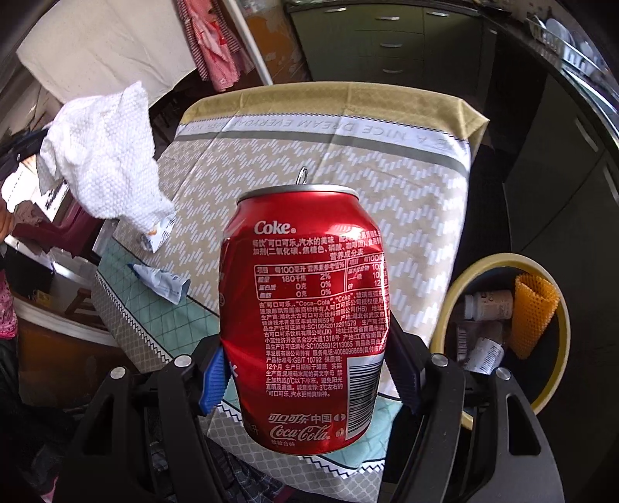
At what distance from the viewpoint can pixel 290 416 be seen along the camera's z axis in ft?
0.260

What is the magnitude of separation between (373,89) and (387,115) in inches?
2.39

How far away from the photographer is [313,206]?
3.34 inches

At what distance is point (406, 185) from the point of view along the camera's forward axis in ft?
0.850

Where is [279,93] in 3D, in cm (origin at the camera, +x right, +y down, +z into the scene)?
(-5.6, -32.1, 39.3)

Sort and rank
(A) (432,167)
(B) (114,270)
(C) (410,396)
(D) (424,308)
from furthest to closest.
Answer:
1. (B) (114,270)
2. (A) (432,167)
3. (D) (424,308)
4. (C) (410,396)

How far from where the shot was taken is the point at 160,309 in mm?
282

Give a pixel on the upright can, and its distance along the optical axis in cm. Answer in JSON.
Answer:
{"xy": [306, 321], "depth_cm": 8.2}

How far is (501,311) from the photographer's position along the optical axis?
0.838 ft

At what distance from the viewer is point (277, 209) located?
0.276ft

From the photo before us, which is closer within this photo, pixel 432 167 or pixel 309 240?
pixel 309 240

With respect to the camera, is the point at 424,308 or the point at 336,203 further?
the point at 424,308

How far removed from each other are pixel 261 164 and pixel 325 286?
0.995 feet

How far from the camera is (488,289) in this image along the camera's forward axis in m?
0.276

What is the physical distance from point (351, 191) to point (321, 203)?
0.71 inches

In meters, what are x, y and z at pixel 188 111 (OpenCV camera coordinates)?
(-0.322, -0.389, 0.498)

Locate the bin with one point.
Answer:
[557,306]

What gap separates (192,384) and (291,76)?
1.797 meters

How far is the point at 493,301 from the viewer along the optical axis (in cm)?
26.7
